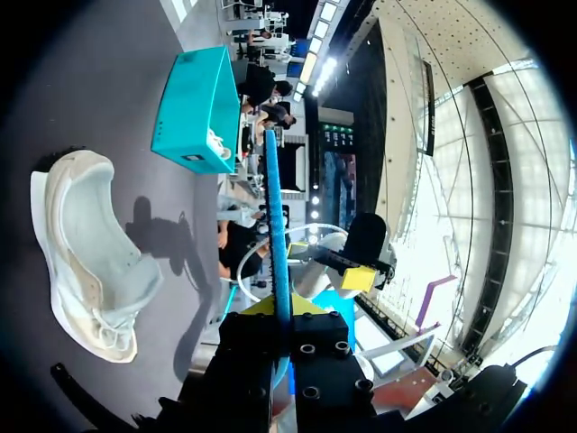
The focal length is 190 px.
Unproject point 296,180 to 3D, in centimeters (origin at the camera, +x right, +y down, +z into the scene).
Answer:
(35.4, -146.2, 682.3)

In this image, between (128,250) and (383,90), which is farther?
(383,90)

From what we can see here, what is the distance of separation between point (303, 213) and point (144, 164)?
21.967 feet

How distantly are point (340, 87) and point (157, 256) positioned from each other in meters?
7.803

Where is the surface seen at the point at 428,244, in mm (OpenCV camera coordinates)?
(4173, 670, 4437)

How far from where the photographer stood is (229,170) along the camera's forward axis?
62.7 cm

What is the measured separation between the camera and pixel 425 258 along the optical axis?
4.425 m

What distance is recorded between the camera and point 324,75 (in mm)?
5470

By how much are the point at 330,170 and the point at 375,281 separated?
6.948 metres

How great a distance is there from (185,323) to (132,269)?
45.4cm

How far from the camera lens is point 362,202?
6.615 metres

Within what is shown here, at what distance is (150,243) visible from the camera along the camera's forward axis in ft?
1.137

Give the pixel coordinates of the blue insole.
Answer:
[272,217]

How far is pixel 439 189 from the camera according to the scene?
4365 millimetres

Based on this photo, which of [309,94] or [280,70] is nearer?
[280,70]

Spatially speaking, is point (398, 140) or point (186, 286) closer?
point (186, 286)

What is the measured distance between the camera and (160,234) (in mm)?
394

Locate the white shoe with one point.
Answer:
(86, 253)

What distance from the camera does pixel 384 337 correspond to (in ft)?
8.957
